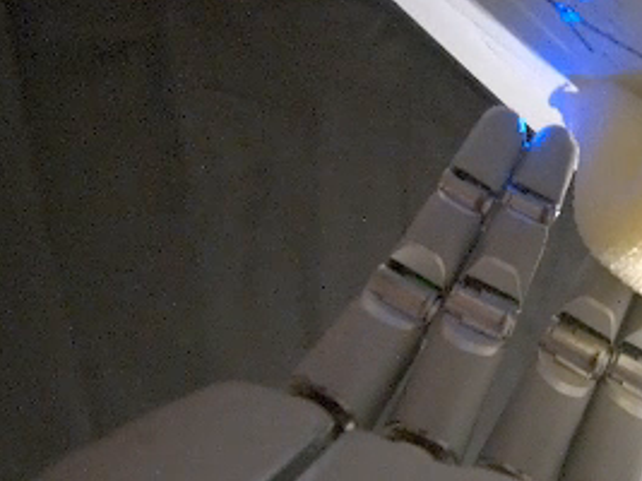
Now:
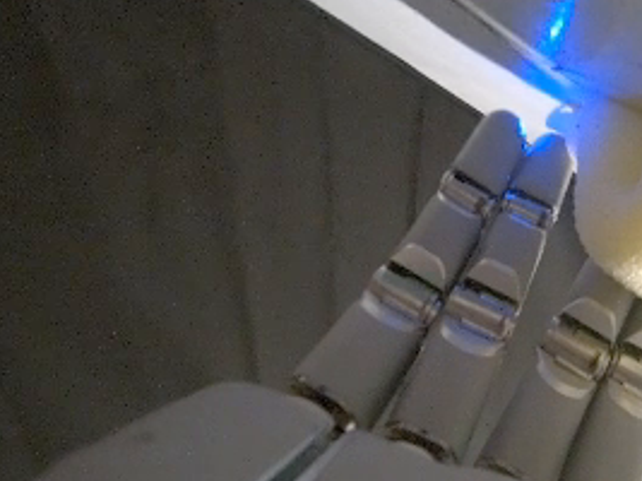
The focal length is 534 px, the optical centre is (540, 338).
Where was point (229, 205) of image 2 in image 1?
[312, 277]
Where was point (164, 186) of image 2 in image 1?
[259, 259]
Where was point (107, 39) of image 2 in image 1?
[229, 134]
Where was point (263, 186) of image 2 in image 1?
[343, 261]
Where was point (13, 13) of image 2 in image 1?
[158, 113]
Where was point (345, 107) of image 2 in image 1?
[421, 193]
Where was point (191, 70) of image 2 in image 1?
[294, 161]
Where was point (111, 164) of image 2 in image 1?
[217, 239]
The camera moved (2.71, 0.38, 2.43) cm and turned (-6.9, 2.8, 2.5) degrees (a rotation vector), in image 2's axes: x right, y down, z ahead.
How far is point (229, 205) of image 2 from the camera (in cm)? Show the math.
In image 1: (312, 277)
Lens distortion: small, but non-square pixels can throw off triangulation
Depth ≈ 49.9 cm
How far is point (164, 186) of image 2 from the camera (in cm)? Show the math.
In image 1: (259, 259)
Lens distortion: small, but non-square pixels can throw off triangulation
Depth ≈ 46.4 cm
